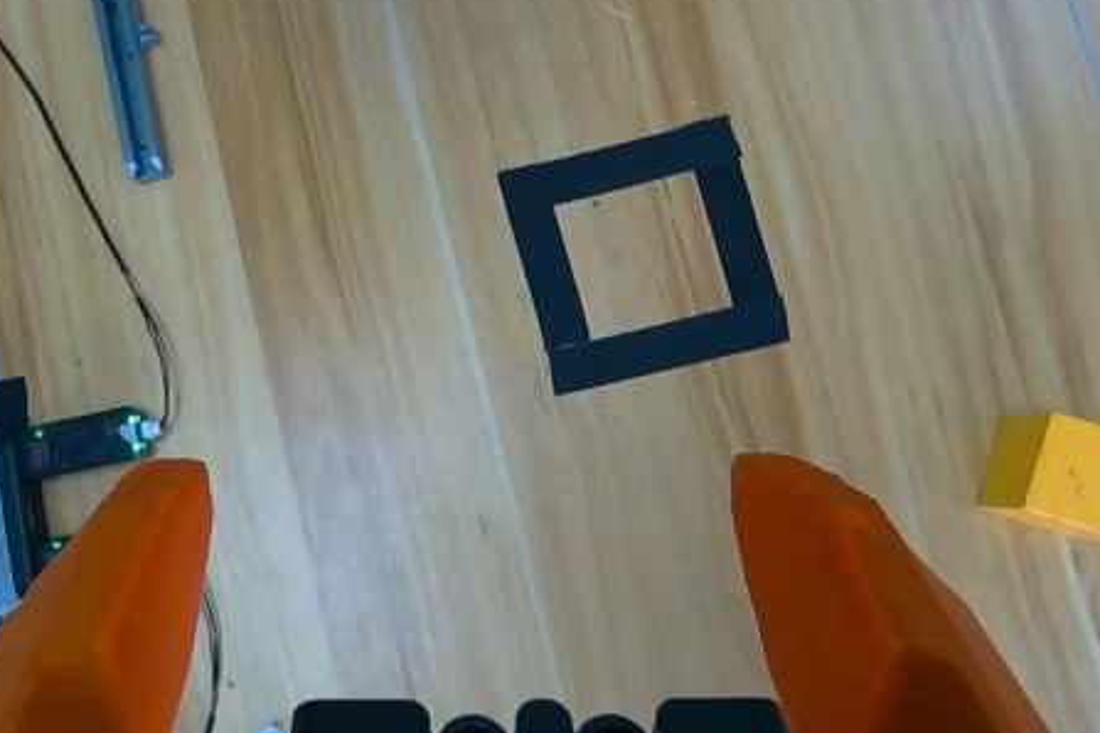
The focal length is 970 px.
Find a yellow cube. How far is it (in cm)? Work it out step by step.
Location: (1066, 475)
Edges: (1053, 528), (1083, 421)
Size in pixels = √((1083 - 1053)² + (528 - 421)²) = 111 px
Physical size ≈ 4.2 cm
Distance from the camera = focal length · physical size / size in pixels = 970 · 4.2 / 111 = 36.7 cm
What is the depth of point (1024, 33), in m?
0.411
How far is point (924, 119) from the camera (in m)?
0.411
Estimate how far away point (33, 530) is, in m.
0.415
